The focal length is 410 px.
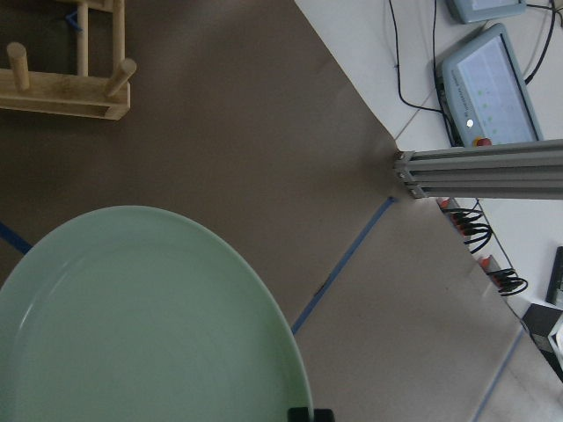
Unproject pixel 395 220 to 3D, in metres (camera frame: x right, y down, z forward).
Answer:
(0.161, 0.011, 0.577)

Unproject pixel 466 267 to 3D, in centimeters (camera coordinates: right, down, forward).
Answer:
(29.7, 8.8, 65.5)

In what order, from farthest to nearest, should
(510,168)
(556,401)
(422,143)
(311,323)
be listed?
1. (556,401)
2. (422,143)
3. (311,323)
4. (510,168)

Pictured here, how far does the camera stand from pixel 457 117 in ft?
2.44

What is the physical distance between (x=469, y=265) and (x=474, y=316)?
90 mm

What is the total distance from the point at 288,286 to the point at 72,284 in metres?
0.31

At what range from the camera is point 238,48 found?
1.485ft

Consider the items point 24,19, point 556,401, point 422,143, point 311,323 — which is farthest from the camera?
point 556,401

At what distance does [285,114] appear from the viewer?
48.5 cm

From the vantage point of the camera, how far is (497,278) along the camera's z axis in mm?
787

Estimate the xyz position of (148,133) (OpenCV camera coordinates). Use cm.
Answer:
(-13.4, -8.0, 41.1)

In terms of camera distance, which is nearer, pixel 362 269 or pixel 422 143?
pixel 362 269

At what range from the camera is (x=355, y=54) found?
2.167 ft

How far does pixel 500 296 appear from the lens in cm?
70.3

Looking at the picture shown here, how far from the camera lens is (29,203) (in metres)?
0.36

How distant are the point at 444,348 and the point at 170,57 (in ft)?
1.88

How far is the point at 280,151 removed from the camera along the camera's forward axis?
484 mm

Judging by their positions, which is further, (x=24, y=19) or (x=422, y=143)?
(x=422, y=143)

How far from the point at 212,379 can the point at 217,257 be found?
2.38 inches

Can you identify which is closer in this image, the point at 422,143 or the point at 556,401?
the point at 422,143

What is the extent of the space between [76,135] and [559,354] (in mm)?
976

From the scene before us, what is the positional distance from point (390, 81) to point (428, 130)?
0.12m

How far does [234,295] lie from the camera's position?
21.3cm
